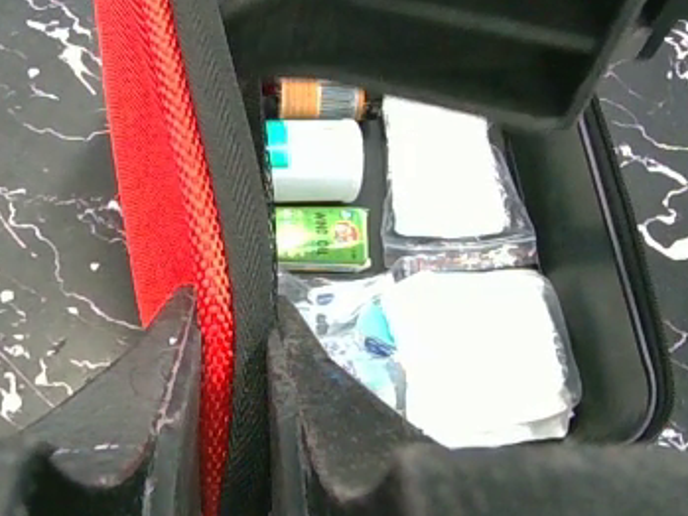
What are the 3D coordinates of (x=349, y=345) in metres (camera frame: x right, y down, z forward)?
(0.002, 0.043, 0.392)

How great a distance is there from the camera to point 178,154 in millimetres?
119

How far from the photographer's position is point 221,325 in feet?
0.374

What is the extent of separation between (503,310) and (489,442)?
0.231 feet

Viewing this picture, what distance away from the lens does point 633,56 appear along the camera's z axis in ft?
0.543

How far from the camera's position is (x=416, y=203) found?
44.9 cm

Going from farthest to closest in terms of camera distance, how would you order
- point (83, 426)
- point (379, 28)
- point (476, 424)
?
point (476, 424) > point (379, 28) > point (83, 426)

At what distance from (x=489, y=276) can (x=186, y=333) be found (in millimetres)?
334

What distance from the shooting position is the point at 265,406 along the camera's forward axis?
11.8cm

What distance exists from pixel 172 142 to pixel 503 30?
7.1cm

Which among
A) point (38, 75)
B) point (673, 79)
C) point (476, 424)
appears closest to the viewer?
point (476, 424)

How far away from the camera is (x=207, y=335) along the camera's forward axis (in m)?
0.115

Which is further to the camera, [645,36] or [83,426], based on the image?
[645,36]

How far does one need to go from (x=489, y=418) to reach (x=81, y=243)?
0.768 ft

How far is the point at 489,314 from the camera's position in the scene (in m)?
0.420

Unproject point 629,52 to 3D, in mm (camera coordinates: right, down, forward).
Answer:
(59, -43, 165)

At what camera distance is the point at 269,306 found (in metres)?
0.118

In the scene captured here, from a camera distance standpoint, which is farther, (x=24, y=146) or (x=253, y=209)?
(x=24, y=146)

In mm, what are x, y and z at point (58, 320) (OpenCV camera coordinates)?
(-152, 33, 399)

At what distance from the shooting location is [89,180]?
0.425 metres

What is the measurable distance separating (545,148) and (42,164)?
283 millimetres

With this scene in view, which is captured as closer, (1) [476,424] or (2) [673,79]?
(1) [476,424]

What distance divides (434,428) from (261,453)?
28.9 centimetres
